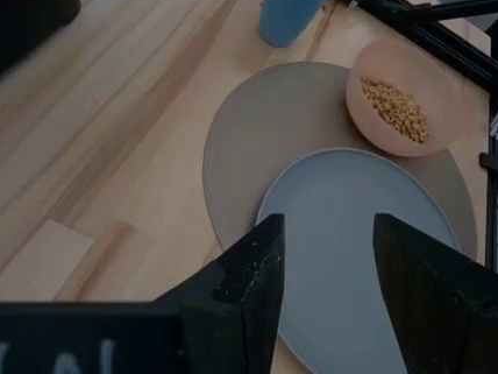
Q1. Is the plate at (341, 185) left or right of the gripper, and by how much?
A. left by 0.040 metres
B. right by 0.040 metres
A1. B

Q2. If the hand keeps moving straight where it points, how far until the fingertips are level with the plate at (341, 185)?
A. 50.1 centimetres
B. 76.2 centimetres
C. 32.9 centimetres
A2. C

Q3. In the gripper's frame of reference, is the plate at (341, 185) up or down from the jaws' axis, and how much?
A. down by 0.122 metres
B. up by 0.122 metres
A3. A

